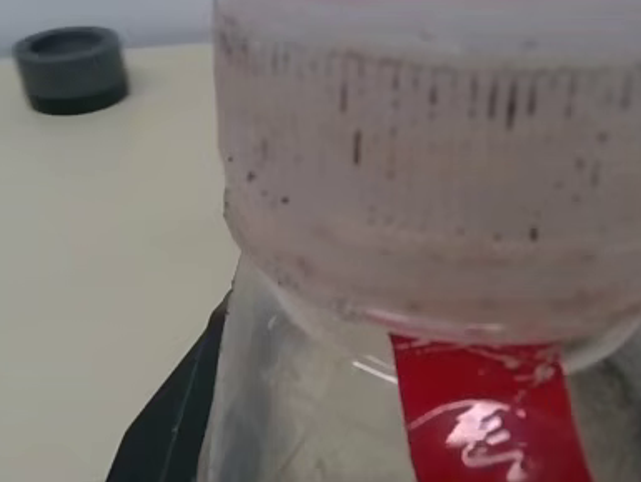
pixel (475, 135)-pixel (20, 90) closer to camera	pixel (475, 135)
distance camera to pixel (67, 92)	40.5 cm
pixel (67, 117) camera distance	41.0 cm
